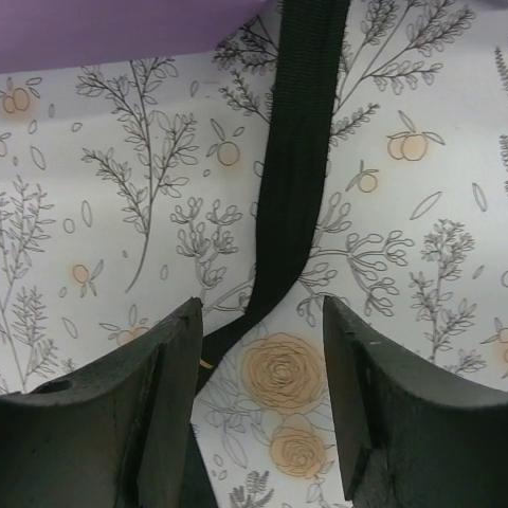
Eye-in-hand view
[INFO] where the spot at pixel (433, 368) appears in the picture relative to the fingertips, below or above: Below.
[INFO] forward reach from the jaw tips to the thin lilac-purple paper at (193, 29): 0.071 m.
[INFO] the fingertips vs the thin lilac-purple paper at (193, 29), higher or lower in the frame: Lower.
